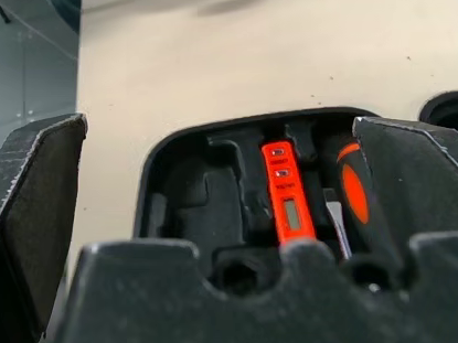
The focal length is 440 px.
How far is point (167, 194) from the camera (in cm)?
23.6
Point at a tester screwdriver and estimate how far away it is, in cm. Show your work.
Pixel: (286, 202)
Edges: (270, 195), (303, 188)
Size in the image = √((303 − 270)² + (195 − 188)²) = 34 px
Actual size ≈ 1.7 cm
Distance = focal length × actual size ÷ size in the image = 440 × 1.7 ÷ 34 = 22.0 cm
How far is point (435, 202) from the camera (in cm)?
7.1
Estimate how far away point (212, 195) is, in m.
0.240
